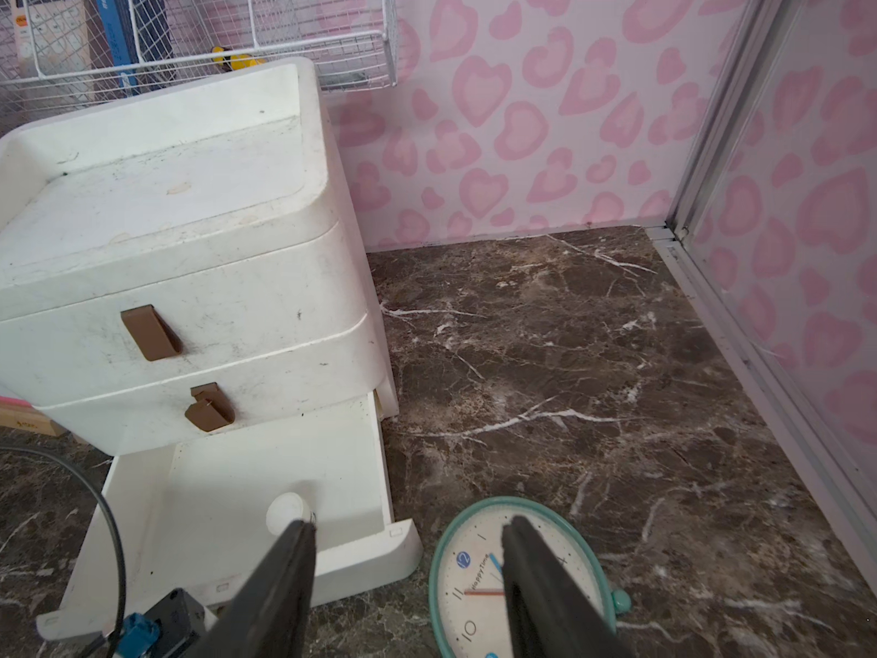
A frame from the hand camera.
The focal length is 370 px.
if the hand moves 13 cm straight ahead, does it still fall short of the round clock
True or false?
false
How far forward until the jaws are level with the brown drawer handle at 152,334?
Along the tool axis, the brown drawer handle at 152,334 sits beyond the tool tip by 14.3 cm.
Where does the round clock sit, left or right, with respect to the gripper?
In the photo, the round clock is found to the right of the gripper.
I'm aiming for the brown drawer handle at 152,334: left or right from here?
Horizontally, the brown drawer handle at 152,334 is offset from the gripper to the left.
